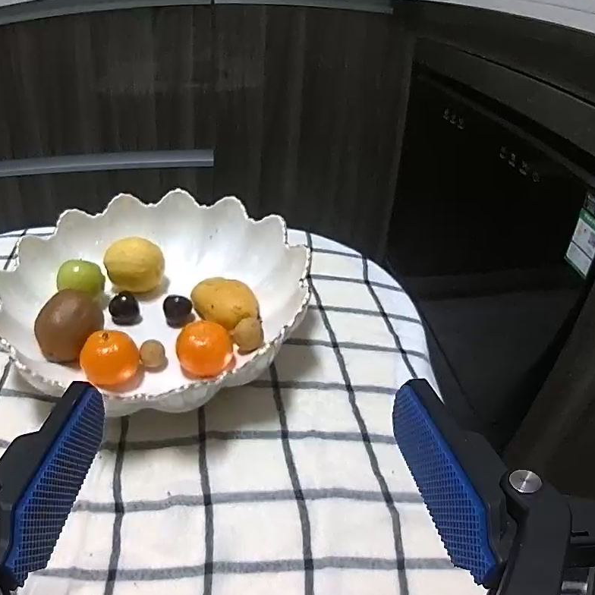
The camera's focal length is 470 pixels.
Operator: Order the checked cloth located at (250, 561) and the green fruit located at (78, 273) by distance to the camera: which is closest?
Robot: the checked cloth
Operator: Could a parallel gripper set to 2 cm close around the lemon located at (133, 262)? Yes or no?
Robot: no
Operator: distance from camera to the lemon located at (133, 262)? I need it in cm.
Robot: about 43.4 cm
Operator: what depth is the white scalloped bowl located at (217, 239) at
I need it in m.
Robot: about 0.502 m
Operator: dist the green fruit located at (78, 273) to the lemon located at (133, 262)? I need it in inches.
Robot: about 2.1 in
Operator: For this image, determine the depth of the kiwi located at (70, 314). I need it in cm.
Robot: about 36.5 cm
